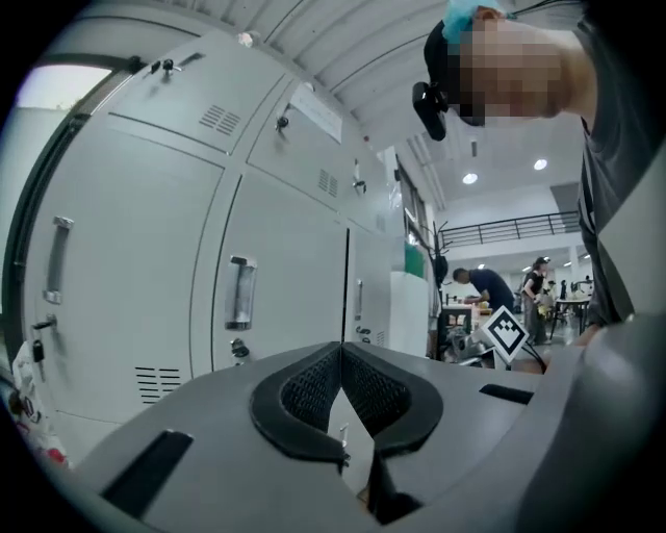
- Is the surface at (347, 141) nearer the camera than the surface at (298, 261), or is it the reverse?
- The surface at (298, 261).
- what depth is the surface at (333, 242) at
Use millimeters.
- 395 mm.
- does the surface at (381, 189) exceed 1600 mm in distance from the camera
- No.
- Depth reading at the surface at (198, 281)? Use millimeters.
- 181 mm.
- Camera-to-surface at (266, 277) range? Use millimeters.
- 261 mm.
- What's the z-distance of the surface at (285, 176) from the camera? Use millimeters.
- 302 mm.
